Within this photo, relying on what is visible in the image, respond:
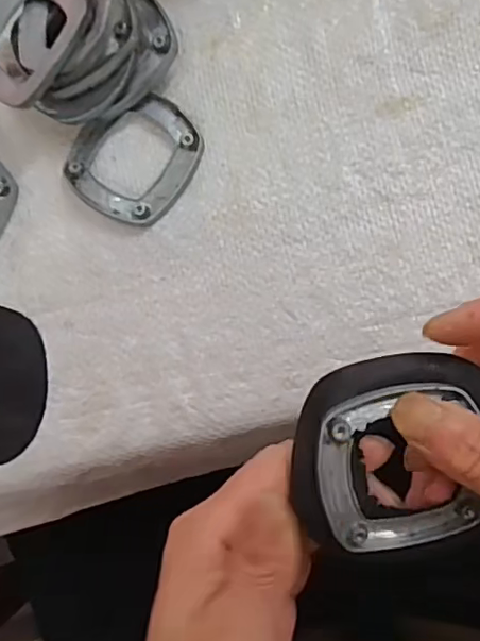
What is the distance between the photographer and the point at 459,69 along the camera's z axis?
10.88 inches

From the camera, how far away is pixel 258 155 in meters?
0.291

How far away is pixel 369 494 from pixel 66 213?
7.72 inches

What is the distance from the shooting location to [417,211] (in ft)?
0.902

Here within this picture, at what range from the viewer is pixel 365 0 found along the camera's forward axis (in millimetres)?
287

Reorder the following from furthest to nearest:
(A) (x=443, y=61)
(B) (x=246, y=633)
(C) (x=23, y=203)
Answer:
(C) (x=23, y=203) > (A) (x=443, y=61) > (B) (x=246, y=633)

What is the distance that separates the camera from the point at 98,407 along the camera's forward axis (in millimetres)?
293

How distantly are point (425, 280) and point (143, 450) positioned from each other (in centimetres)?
15.4

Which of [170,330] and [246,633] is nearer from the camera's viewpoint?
[246,633]

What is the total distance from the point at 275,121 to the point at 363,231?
0.223ft

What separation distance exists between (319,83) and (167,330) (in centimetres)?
13.7

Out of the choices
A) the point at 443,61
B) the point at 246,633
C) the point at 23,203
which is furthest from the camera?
the point at 23,203

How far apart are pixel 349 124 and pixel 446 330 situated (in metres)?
0.129

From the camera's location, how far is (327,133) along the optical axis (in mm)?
286

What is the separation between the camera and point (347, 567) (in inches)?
13.88

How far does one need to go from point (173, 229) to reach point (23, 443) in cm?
12.5

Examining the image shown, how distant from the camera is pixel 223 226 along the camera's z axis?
0.952 feet

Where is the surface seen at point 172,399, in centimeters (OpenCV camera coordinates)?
(-3.1, 3.7, 28.5)

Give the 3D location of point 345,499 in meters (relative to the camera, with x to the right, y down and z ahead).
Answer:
(0.037, 0.062, 0.206)

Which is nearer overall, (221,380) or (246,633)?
(246,633)

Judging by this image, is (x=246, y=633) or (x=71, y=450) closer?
(x=246, y=633)

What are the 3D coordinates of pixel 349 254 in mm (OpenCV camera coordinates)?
(51, -30, 278)

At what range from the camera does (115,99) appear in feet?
0.961
